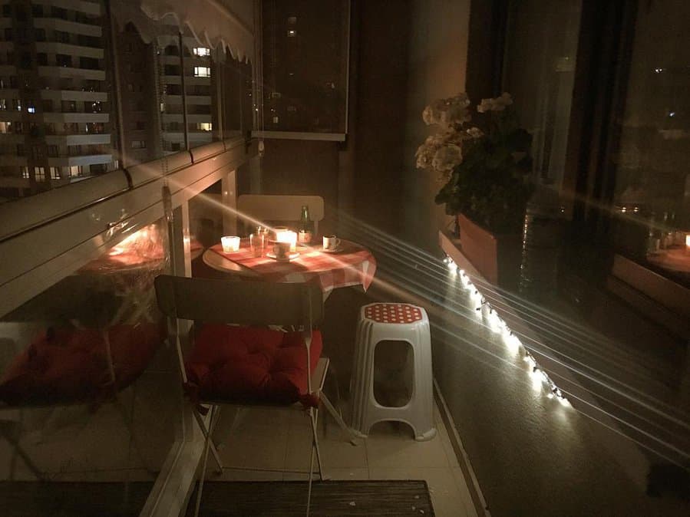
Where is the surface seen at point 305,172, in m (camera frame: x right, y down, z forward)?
(-0.34, -0.74, 4.73)

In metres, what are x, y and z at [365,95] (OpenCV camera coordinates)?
(0.17, -1.34, 4.48)

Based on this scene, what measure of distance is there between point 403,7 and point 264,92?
1.31 meters

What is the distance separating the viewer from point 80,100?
53.6 inches

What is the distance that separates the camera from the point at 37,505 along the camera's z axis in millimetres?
1514

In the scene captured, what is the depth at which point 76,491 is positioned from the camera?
165cm

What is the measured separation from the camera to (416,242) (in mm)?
4285

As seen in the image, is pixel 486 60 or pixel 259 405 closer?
pixel 259 405

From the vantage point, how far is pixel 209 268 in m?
3.03

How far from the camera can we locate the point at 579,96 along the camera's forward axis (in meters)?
1.75

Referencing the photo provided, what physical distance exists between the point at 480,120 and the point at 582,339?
1433 mm

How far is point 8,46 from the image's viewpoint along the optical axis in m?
1.06

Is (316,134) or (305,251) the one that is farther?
(316,134)

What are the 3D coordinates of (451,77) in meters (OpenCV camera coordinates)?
(0.59, -1.01, 3.02)

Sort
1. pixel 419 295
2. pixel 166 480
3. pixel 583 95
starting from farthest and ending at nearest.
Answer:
pixel 419 295
pixel 166 480
pixel 583 95

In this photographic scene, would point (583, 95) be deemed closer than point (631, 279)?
No

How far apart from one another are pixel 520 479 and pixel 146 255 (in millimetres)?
1502

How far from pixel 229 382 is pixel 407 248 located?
2931 mm

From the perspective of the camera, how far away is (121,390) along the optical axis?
5.82ft

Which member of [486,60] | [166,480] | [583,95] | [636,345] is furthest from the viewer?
[486,60]

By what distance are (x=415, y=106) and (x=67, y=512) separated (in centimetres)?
350

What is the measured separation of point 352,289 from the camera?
176 inches

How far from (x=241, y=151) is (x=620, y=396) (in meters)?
2.91
